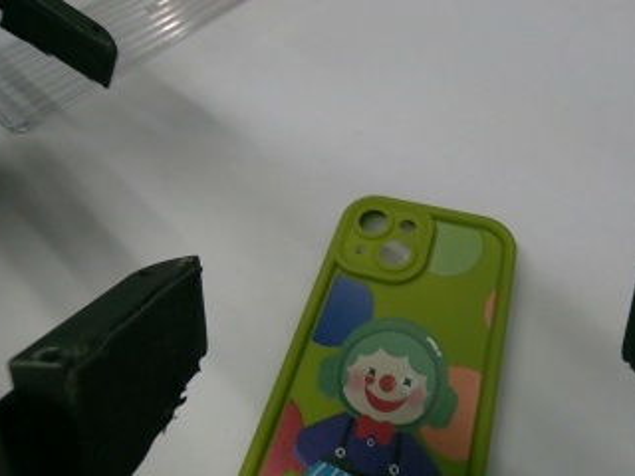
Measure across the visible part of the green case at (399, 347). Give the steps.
Real size ≈ 7.5 cm
Edge pixels: (296, 333), (501, 362)
Size in the image = √((501 - 296)² + (362 - 333)²) = 207 px
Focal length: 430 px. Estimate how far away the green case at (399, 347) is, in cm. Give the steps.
Distance from the camera = focal length × real size / size in the image = 430 × 7.5 / 207 = 15.6 cm
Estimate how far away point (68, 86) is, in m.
0.27
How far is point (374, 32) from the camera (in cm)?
28.4
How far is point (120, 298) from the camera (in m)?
0.07
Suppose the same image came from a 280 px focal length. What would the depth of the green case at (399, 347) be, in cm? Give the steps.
Distance from the camera = focal length × real size / size in the image = 280 × 7.5 / 207 = 10.1 cm
